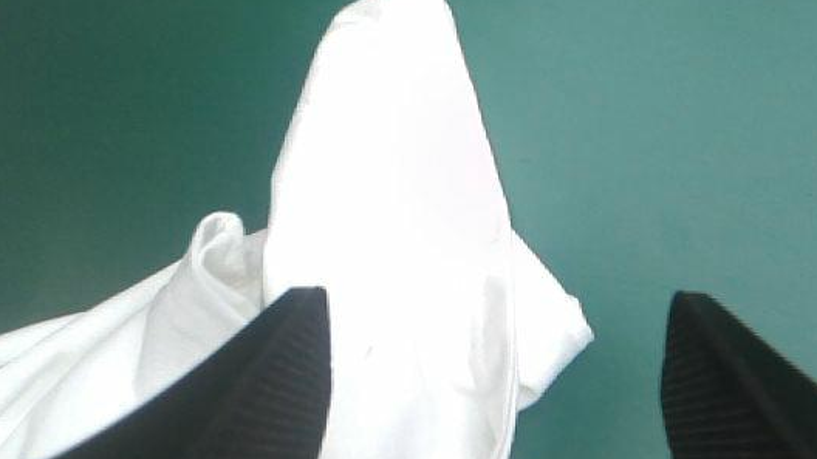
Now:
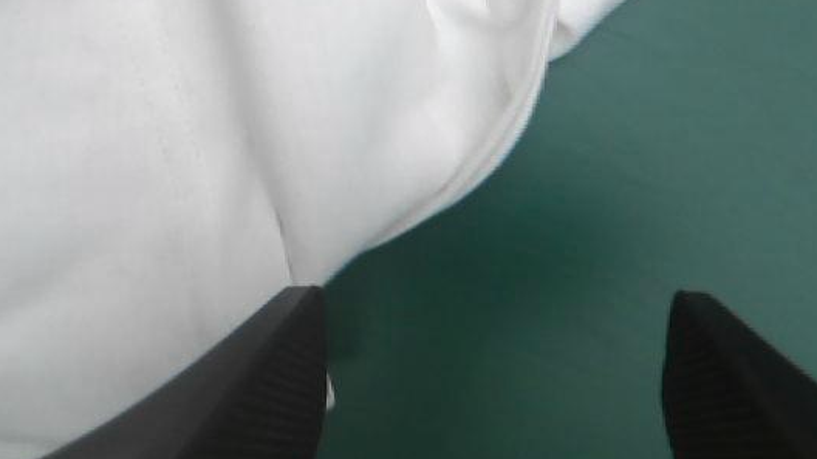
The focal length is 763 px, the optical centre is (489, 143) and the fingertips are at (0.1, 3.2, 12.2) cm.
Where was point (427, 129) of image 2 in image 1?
out of view
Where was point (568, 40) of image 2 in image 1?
[531, 396]
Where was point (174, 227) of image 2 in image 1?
out of view
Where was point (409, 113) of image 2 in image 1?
out of view
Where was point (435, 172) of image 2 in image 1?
out of view
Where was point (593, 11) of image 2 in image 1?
[547, 374]
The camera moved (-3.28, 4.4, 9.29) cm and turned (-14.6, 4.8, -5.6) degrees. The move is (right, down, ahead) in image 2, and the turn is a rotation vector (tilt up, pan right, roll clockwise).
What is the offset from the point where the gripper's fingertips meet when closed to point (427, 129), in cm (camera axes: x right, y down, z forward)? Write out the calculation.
In image 1: out of view, so can't triangulate
Estimated depth ≈ 18.5 cm
Right of the camera = (x − centre x) × depth / focal length = (427 − 489) × 18.5 / 763 = -1.5 cm
Down from the camera = (y − centre y) × depth / focal length = (129 − 143) × 18.5 / 763 = -0.3 cm
Offset = (right, down, depth) − fingertips = (-1.5, -0.3, 18.5) − (0.1, 3.2, 12.2) = (-1.6, -3.5, 6.3) cm
Would the fingertips close on that exact spot? no
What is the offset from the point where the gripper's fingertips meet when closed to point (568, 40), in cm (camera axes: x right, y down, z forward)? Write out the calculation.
In image 1: (531, 396)
Lens distortion: small
Without the rotation = (531, 396) rotated by (14.6, -4.8, 5.6) degrees = (452, 193)
Parallax in y = 193 − 40 = 153 px
Pixels from centre = 193 − 143 = 50 px
Depth = (focal length × move down − pixels from centre × move ahead) / parallax = (763 × 4.4 − 50 × 9.29) / 153 = (3357.2 − 464.5) / 153 = 2892.7 / 153 = 18.9 cm
Right of the camera = (x − centre x) × depth / focal length = (568 − 489) × 18.9 / 763 = 2.0 cm
Down from the camera = (y − centre y) × depth / focal length = (40 − 143) × 18.9 / 763 = -2.6 cm
Offset = (right, down, depth) − fingertips = (2.0, -2.6, 18.9) − (0.1, 3.2, 12.2) = (1.9, -5.8, 6.7) cm
Would the fingertips close on that exact spot? no
